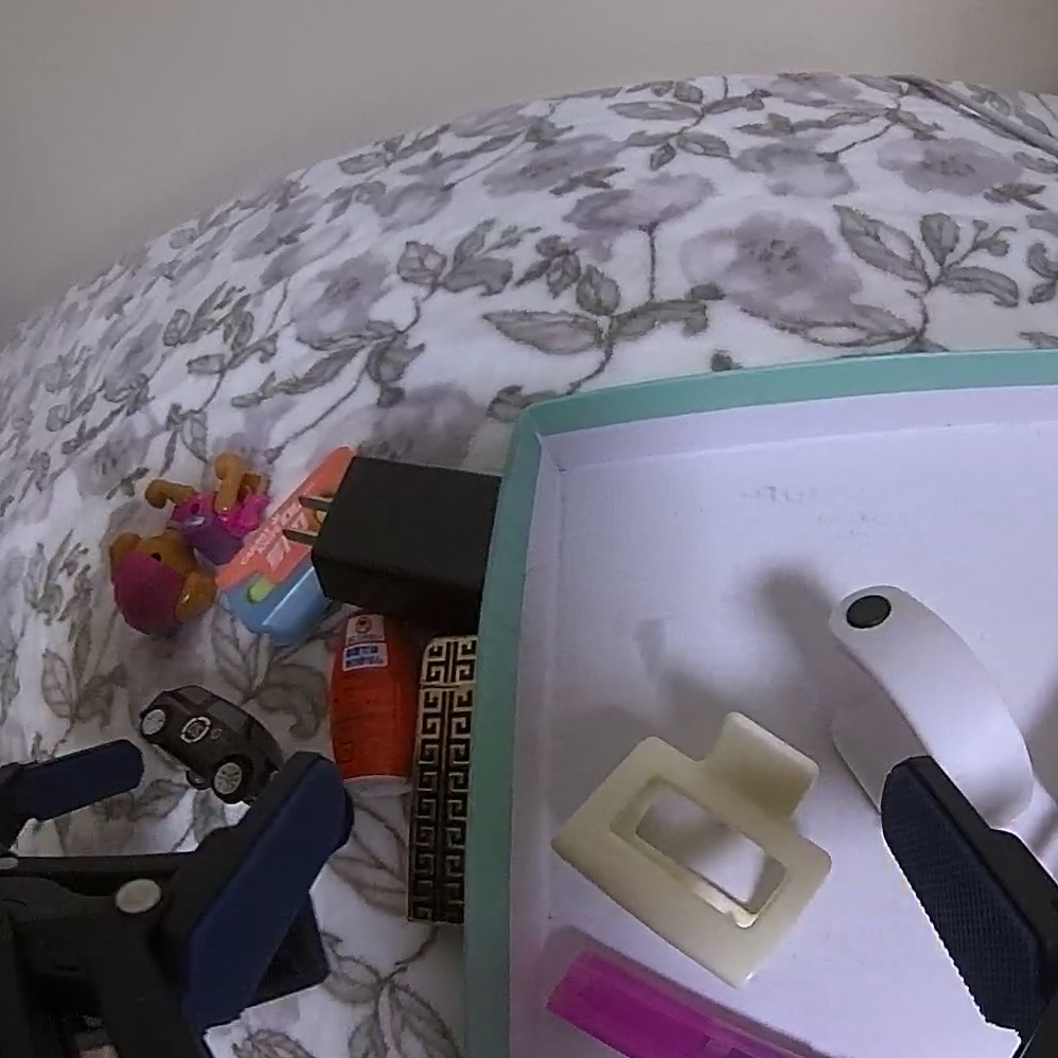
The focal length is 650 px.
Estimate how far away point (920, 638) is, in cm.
11.1
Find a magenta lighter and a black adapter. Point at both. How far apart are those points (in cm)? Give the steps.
Magenta lighter: at (638, 1015), depth ≈ 12.2 cm
Black adapter: at (403, 535), depth ≈ 16.5 cm
Gap across the image ≈ 12.5 cm
Depth gap = 16.5 - 12.2 = 4.3 cm
Total distance = √(gap across the image² + depth gap²) = √(12.5² + 4.3²) = 13.2 cm
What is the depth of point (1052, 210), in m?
0.211
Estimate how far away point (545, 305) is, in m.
0.244
